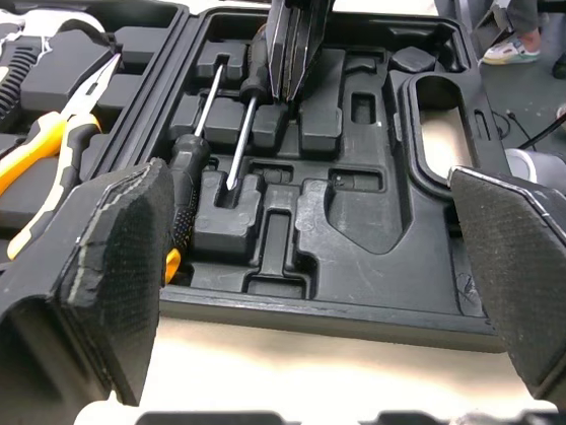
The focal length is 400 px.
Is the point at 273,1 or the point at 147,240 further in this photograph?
the point at 273,1

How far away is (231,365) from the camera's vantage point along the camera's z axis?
0.570ft

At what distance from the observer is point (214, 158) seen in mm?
224

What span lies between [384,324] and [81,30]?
28.1 cm

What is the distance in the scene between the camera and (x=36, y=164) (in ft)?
0.682

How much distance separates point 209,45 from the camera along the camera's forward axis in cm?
26.8

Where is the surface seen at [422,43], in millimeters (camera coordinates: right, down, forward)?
(98, -119, 275)

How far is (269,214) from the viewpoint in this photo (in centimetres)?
20.1

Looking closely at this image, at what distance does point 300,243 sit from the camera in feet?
0.586

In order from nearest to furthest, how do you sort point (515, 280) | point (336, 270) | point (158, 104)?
1. point (515, 280)
2. point (336, 270)
3. point (158, 104)

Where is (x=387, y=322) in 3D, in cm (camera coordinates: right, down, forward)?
(3.9, 4.1, 14.9)

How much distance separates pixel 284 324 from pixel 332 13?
220mm

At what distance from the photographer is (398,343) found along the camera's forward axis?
0.164 metres

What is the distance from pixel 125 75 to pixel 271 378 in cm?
19.8

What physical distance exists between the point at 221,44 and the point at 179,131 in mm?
82

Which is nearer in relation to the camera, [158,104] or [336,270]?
[336,270]

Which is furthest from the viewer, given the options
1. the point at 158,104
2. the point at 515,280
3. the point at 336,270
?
the point at 158,104

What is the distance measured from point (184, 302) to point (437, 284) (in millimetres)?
104

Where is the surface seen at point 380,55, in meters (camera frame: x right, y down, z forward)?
(0.070, -0.113, 0.281)

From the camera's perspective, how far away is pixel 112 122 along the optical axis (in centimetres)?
23.3

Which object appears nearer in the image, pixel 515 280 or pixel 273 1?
pixel 515 280

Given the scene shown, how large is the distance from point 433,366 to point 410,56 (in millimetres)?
195

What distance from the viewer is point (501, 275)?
0.080m
